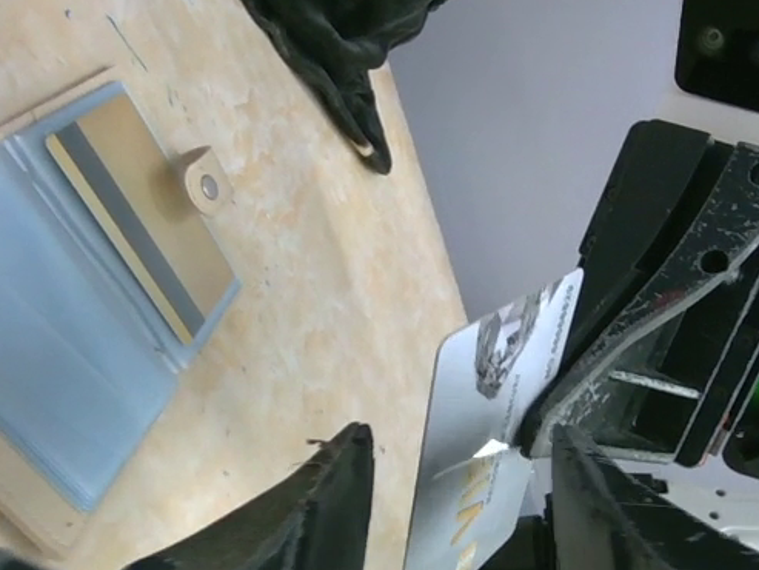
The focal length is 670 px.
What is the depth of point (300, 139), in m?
0.408
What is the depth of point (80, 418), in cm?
20.5
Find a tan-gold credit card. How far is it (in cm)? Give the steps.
Location: (106, 153)
Opposite edges: (84, 116), (213, 310)
Size in pixels = √((213 - 84)² + (310 - 116)²) = 233 px
Actual size ≈ 8.4 cm
Distance = focal length × actual size / size in pixels = 670 × 8.4 / 233 = 24.2 cm
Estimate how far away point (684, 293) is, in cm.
18.4
